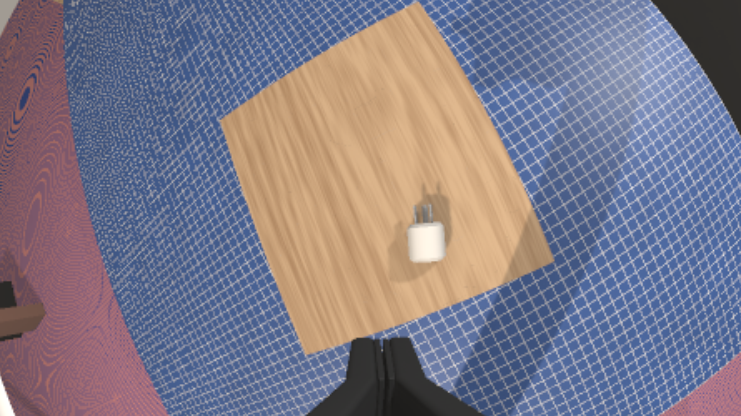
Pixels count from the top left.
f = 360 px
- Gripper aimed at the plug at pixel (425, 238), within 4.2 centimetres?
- no
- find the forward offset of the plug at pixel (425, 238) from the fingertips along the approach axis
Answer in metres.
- 0.163 metres
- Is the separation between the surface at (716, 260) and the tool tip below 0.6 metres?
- yes
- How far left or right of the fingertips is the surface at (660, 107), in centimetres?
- right: 26.8 centimetres
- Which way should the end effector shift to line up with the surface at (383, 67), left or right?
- right
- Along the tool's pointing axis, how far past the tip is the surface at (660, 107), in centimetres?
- 15.9 centimetres
